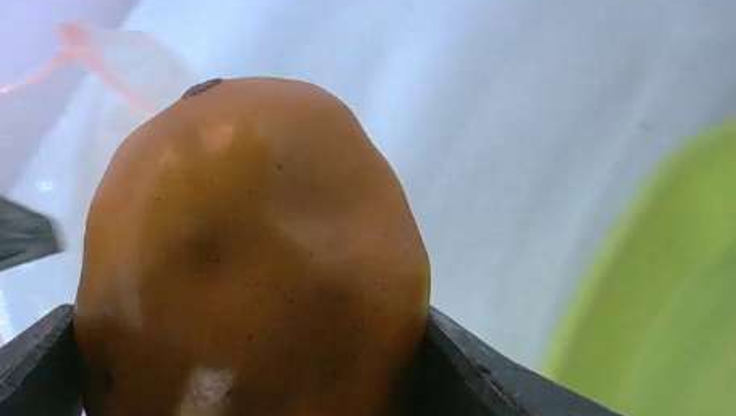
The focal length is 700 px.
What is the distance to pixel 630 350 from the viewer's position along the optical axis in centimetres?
39.5

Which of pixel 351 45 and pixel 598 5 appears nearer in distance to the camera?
pixel 598 5

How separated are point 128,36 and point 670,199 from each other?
0.549 meters

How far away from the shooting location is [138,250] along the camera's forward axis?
0.108 m

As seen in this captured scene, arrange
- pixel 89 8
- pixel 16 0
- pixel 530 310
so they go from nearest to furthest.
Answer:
pixel 530 310 → pixel 16 0 → pixel 89 8

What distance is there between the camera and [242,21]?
0.653 meters

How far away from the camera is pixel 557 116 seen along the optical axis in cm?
49.3

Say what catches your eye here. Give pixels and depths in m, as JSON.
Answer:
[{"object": "brown kiwi", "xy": [252, 305], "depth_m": 0.108}]

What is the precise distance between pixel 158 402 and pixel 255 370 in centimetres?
1.8

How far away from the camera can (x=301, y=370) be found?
11.0 cm

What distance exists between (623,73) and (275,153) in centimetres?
42.9

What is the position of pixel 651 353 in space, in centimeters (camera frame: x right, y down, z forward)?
(14.9, 7.9, 39.7)

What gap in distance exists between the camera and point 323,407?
0.369 feet

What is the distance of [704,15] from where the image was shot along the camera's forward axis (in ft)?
1.620

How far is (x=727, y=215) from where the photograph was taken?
393mm

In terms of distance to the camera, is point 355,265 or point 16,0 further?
point 16,0

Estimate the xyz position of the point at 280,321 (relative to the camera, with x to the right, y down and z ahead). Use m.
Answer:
(-0.014, 0.018, 0.109)

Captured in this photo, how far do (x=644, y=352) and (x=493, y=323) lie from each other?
3.26 inches
